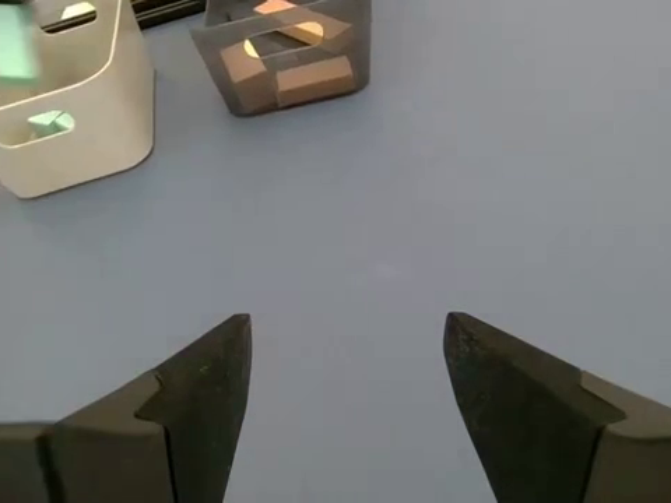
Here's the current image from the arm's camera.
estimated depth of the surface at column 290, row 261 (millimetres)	271
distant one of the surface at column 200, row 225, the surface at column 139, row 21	surface at column 139, row 21
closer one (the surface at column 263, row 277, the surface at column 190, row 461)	surface at column 190, row 461
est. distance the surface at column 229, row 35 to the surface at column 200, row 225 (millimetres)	135
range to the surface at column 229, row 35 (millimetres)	310
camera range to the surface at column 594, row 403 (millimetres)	65
